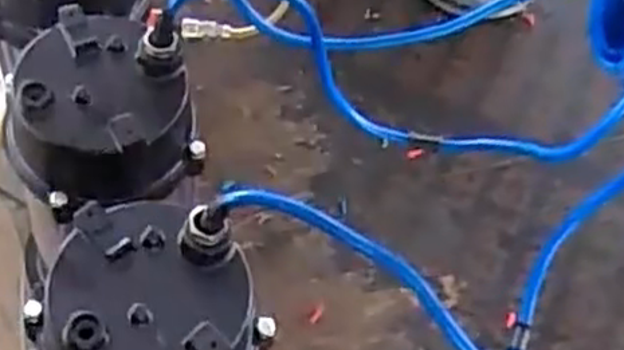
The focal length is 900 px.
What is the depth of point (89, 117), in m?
0.546
